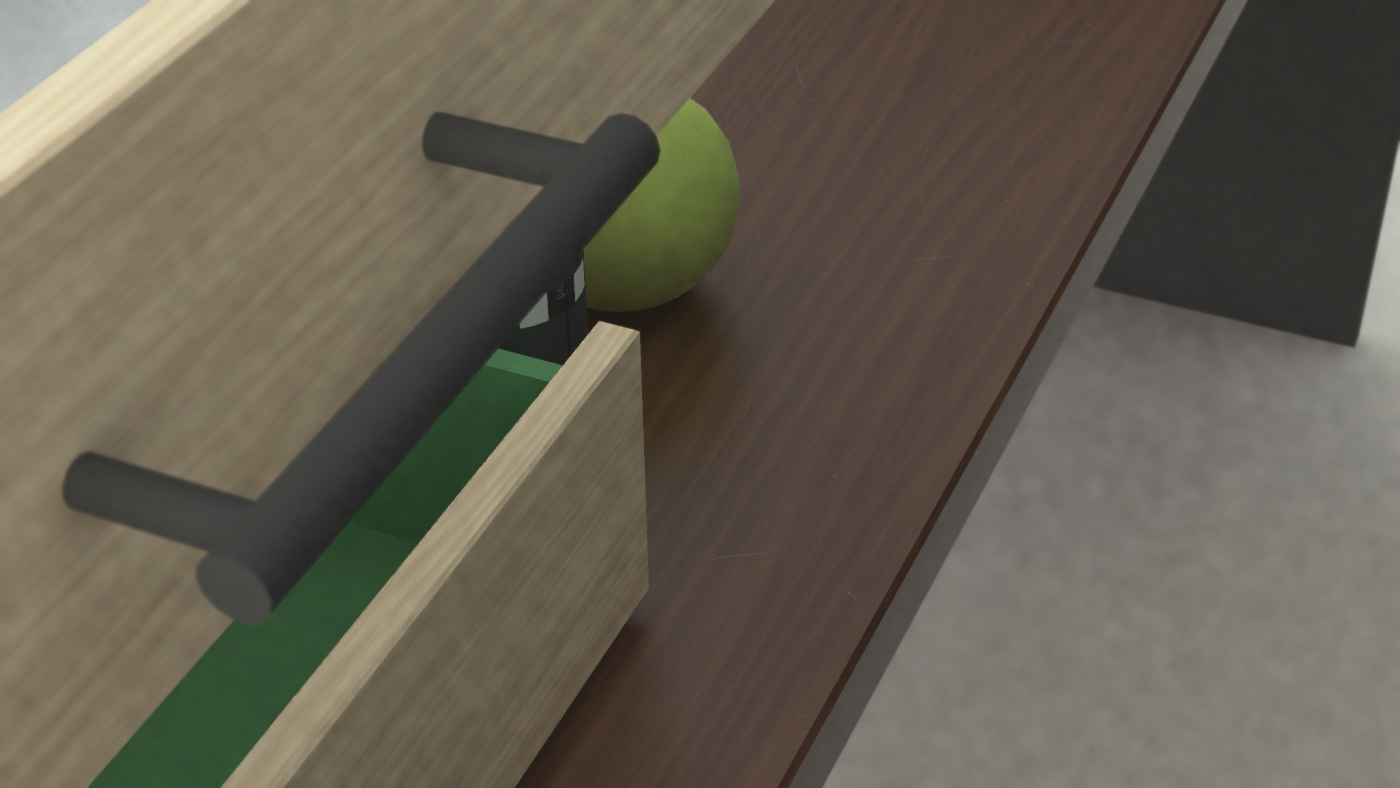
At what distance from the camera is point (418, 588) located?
506 mm

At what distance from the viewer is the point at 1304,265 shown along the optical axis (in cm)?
198.8

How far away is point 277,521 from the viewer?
0.277 meters

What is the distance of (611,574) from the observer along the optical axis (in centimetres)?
61.0

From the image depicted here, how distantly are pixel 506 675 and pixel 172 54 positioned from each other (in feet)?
0.961

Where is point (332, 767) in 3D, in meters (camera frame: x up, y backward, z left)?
(-0.080, -0.479, 0.079)

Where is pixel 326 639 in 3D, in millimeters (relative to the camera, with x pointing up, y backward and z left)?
(-69, -624, 104)

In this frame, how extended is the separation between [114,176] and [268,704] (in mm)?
344

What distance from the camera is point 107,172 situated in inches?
11.05

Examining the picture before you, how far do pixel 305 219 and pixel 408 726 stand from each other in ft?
0.685

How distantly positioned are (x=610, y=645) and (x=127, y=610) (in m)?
0.331

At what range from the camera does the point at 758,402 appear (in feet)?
2.367

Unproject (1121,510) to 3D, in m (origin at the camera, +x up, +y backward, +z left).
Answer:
(-0.096, -1.841, -0.348)

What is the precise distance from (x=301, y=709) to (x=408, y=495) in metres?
0.173

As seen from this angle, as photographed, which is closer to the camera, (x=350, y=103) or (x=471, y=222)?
(x=350, y=103)

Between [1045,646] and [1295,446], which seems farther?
[1295,446]

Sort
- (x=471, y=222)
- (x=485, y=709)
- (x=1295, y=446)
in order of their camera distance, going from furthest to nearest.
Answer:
(x=1295, y=446) > (x=485, y=709) > (x=471, y=222)

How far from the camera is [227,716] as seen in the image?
601mm

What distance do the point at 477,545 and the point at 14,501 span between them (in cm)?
24.6

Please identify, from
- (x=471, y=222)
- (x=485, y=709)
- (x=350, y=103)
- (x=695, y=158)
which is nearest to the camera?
(x=350, y=103)

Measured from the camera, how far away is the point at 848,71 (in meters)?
0.891

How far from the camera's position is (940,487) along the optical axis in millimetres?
687
